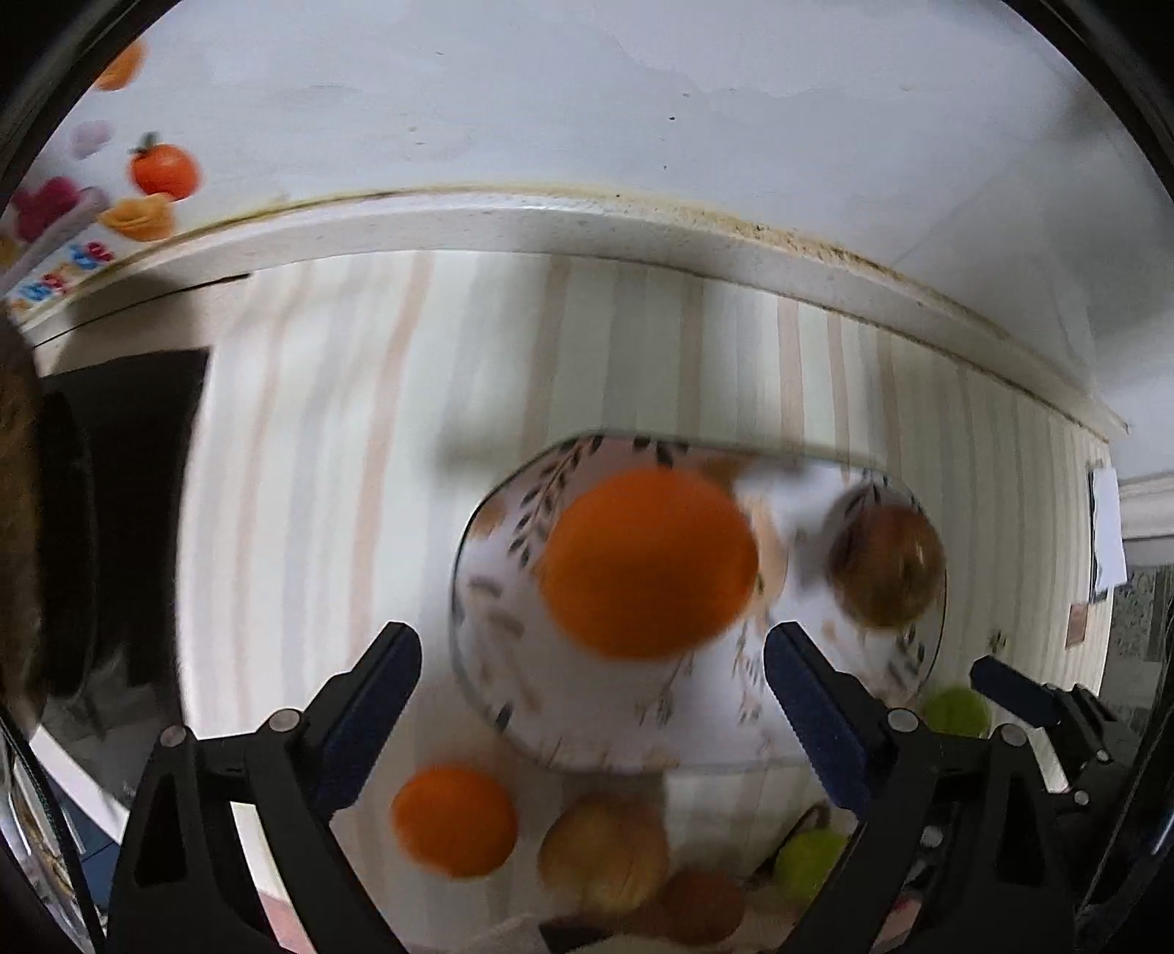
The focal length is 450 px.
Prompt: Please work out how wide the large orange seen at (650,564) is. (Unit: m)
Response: 0.079 m

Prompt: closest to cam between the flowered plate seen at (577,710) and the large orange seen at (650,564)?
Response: the large orange

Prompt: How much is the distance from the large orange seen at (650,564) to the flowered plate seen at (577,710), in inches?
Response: 3.9 in

